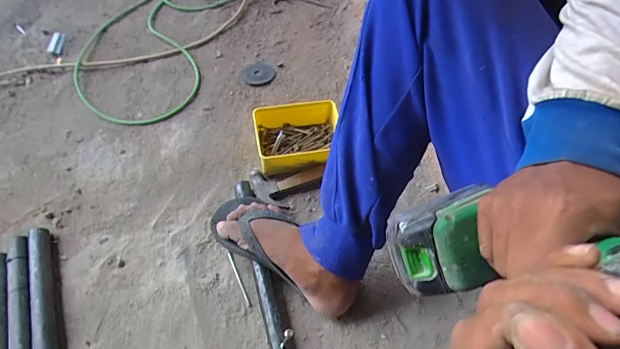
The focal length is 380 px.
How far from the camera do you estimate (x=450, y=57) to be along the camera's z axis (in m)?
0.382

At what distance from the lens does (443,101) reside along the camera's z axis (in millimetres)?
399

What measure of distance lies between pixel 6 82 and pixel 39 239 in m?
0.454

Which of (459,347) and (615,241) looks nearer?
(459,347)

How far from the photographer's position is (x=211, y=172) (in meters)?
0.723

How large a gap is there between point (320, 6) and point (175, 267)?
74.2 centimetres

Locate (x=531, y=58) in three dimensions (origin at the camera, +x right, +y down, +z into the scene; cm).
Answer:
(20.8, -10.9, 36.0)

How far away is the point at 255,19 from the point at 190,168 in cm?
46.0

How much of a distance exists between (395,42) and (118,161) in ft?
1.899

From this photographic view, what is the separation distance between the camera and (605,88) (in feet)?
0.961

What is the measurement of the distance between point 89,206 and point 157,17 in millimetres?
550

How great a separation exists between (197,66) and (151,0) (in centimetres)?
29.5

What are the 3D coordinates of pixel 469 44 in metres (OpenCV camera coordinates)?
(0.156, -0.127, 0.374)

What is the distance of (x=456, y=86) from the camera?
1.267 feet

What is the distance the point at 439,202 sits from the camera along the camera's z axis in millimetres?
365

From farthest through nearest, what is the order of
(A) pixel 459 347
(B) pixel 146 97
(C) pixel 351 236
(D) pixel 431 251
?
1. (B) pixel 146 97
2. (C) pixel 351 236
3. (D) pixel 431 251
4. (A) pixel 459 347

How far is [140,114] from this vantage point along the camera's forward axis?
805mm

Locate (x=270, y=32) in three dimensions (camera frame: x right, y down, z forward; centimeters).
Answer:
(-9.8, -35.2, 94.7)

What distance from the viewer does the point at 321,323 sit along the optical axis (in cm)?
57.4

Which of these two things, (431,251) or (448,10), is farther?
(448,10)

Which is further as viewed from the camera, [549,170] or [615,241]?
[549,170]

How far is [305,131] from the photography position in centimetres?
72.5

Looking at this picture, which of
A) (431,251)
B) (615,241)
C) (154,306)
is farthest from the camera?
(154,306)
